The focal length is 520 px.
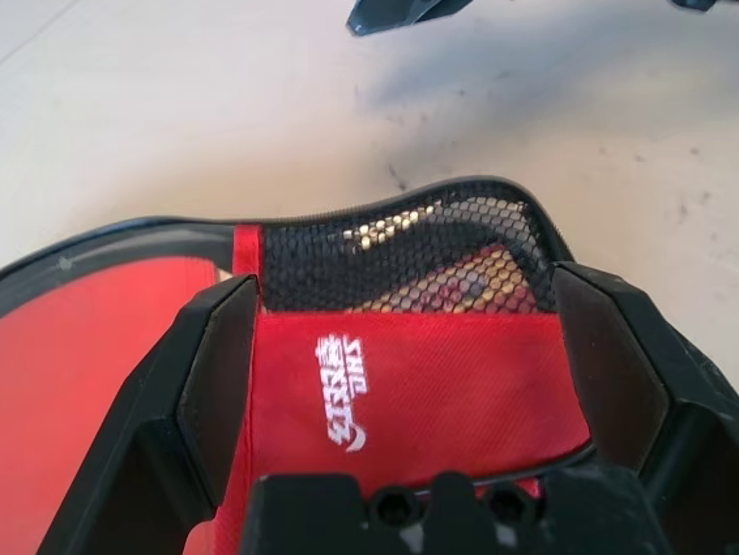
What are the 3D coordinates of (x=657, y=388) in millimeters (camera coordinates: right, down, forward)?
(44, 17, 79)

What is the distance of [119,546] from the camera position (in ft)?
0.220

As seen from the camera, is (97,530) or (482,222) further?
(482,222)

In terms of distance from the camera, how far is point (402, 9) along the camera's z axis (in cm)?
18.1

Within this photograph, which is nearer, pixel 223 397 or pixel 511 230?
pixel 223 397

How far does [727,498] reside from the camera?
0.236ft

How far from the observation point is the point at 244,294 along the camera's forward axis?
11.9 centimetres

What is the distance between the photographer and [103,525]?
2.53 inches

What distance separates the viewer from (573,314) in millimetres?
113

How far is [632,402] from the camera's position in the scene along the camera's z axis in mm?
87

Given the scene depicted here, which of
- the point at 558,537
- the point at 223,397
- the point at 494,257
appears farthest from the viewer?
the point at 494,257

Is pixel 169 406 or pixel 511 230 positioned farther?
pixel 511 230

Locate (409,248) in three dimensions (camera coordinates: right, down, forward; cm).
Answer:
(1.5, -1.1, 19.8)

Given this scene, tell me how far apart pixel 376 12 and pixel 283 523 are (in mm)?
175

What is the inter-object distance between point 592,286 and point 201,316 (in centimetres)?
7.9

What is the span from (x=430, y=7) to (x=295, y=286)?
0.112 metres

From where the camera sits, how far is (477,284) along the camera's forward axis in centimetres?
18.6

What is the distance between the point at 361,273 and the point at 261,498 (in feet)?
0.448

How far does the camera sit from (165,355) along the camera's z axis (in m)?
0.089

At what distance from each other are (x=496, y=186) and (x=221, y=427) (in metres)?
0.146

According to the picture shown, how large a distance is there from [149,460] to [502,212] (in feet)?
0.514

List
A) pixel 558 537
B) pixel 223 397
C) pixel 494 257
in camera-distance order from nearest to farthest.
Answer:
pixel 558 537
pixel 223 397
pixel 494 257

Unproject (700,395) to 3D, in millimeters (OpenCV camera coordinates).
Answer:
(49, 17, 76)
